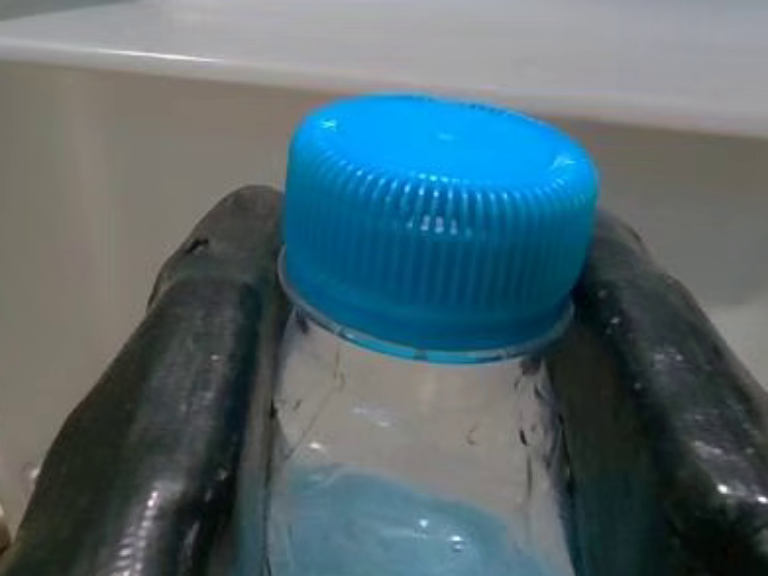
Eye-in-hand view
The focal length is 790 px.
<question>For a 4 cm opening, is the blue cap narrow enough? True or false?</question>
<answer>True</answer>
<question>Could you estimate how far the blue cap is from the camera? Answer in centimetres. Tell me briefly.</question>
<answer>The camera is 6.4 cm from the blue cap.</answer>
